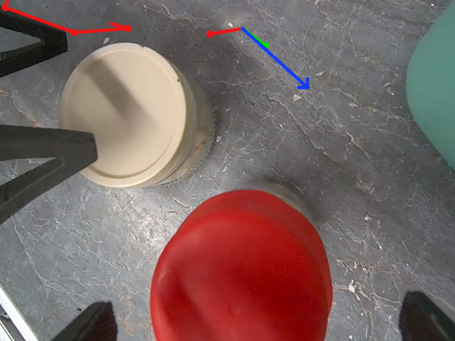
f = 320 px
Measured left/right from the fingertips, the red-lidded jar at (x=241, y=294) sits 0.4cm left.
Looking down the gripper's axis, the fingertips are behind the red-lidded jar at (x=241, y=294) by 1.6cm.
